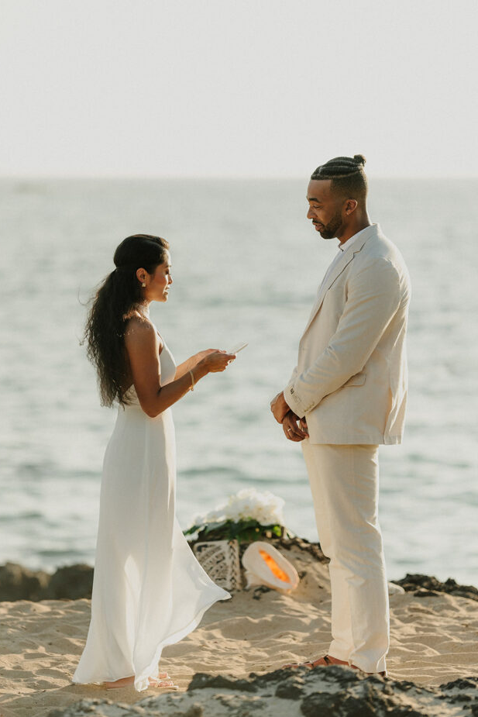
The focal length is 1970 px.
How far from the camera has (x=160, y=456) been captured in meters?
9.39

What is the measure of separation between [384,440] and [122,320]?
4.38 feet

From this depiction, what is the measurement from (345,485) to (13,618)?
401 centimetres

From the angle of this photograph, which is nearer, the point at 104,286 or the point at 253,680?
the point at 253,680

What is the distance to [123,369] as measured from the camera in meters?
9.14

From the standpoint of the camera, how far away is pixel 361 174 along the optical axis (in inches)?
352

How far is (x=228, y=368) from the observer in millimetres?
42486

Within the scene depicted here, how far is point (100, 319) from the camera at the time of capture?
921cm

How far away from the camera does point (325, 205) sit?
899 cm

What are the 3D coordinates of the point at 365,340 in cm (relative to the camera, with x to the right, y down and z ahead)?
(55, -8, 864)

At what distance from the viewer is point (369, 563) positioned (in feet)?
28.9

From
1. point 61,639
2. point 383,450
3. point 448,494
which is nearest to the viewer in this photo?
point 61,639

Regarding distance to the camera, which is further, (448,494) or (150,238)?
(448,494)

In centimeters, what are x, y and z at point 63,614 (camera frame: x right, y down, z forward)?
(-111, 161, 1243)

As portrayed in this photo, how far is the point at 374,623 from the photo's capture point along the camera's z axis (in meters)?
8.80

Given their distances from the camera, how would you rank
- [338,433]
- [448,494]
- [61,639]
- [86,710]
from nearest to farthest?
[86,710], [338,433], [61,639], [448,494]

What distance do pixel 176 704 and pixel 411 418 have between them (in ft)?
88.8

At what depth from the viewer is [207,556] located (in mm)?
13158

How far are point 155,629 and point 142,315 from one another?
1504mm

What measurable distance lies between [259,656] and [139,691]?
1.77m

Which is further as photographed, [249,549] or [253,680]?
[249,549]

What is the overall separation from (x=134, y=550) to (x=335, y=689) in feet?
9.37

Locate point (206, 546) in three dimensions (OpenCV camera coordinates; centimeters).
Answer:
(-22, 126, 1323)
